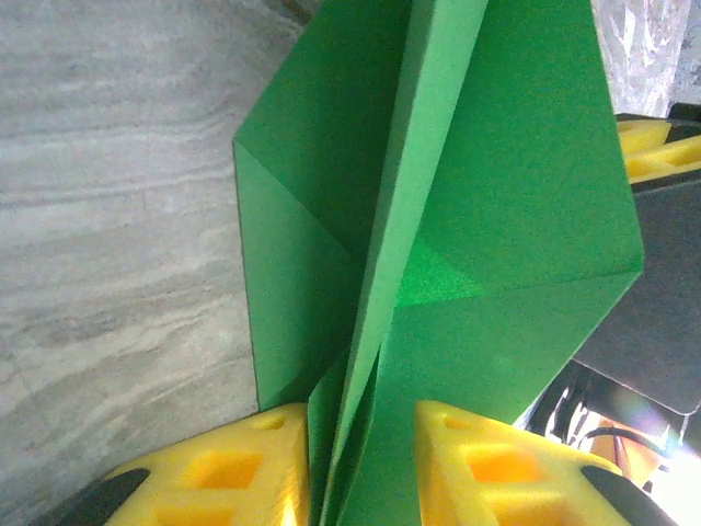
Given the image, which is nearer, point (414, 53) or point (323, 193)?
point (414, 53)

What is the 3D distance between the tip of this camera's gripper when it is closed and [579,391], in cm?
31.9

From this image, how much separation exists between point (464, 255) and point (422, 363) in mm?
23

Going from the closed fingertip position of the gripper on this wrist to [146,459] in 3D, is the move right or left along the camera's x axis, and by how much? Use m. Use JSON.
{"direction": "left", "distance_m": 0.034}

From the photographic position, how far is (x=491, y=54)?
0.061 meters

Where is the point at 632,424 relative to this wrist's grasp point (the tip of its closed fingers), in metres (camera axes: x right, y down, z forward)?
(0.211, 0.088, 0.233)

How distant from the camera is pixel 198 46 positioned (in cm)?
6.0

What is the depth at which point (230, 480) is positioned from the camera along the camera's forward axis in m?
0.072

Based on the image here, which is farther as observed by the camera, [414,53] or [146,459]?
[146,459]

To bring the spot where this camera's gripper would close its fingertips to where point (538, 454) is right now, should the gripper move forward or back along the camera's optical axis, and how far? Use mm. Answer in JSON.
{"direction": "back", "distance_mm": 26}

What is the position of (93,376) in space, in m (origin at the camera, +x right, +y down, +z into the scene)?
(-0.037, 0.016, 0.060)

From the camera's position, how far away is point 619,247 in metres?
0.068

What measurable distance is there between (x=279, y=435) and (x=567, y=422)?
32.5cm

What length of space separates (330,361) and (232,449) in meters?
0.023

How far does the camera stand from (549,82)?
0.061 meters

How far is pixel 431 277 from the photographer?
77 mm

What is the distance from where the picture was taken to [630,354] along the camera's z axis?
9.1 cm

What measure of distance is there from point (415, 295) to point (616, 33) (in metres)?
0.228

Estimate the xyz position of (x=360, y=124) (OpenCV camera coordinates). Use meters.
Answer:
(0.001, -0.022, 0.069)

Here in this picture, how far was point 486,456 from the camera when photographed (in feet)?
0.230

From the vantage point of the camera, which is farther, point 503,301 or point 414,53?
point 503,301

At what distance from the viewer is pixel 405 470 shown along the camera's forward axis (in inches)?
3.70

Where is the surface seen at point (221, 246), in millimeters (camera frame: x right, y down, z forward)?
(-22, -3, 71)

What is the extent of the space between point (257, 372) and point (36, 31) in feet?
0.199
